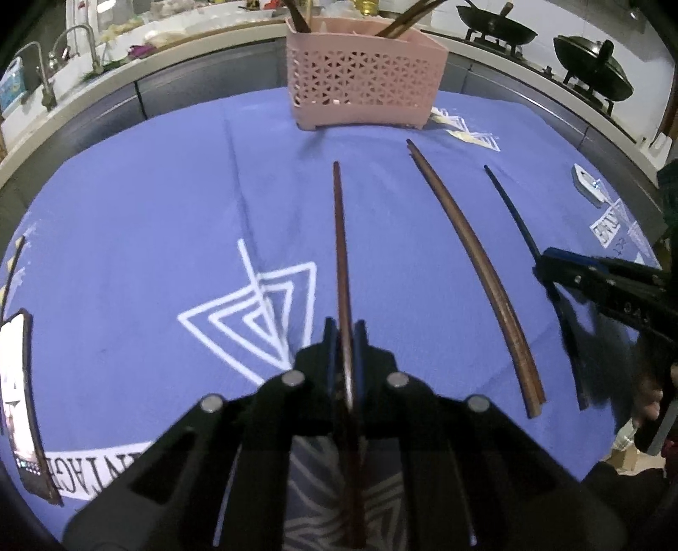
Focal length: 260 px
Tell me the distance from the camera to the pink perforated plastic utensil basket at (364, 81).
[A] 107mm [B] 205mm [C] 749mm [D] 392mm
[B] 205mm
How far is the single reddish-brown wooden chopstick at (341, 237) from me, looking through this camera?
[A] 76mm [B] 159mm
[B] 159mm
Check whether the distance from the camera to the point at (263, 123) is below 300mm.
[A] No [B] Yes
[B] Yes
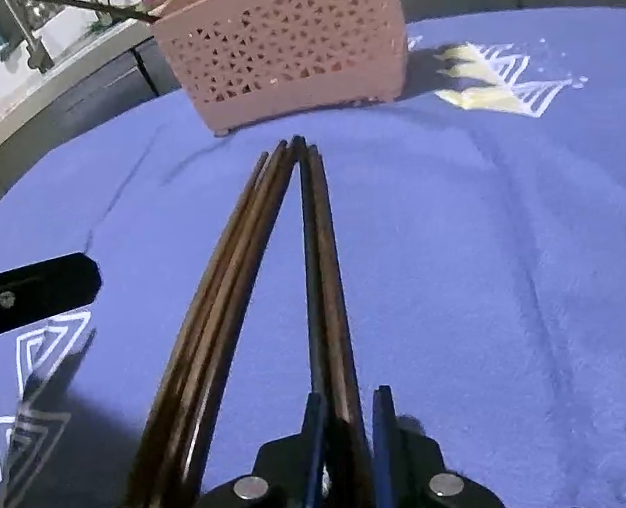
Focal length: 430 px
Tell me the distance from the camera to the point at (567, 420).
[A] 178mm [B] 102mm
[B] 102mm
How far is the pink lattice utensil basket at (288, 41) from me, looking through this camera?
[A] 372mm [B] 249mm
[B] 249mm
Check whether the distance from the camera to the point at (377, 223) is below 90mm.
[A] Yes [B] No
[B] No
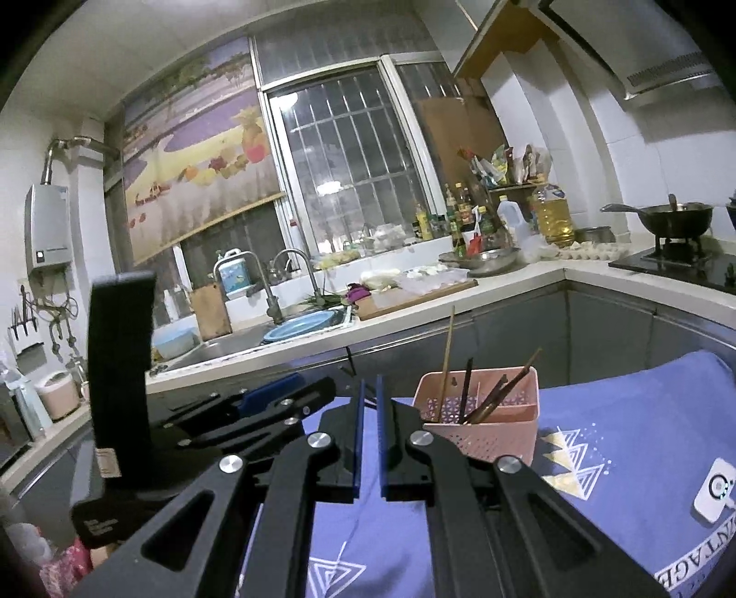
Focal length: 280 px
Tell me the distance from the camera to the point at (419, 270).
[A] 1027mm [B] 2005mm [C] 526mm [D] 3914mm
[A] 1027mm
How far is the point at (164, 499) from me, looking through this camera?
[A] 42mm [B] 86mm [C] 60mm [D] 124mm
[C] 60mm
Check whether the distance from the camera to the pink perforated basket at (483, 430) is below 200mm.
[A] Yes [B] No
[B] No
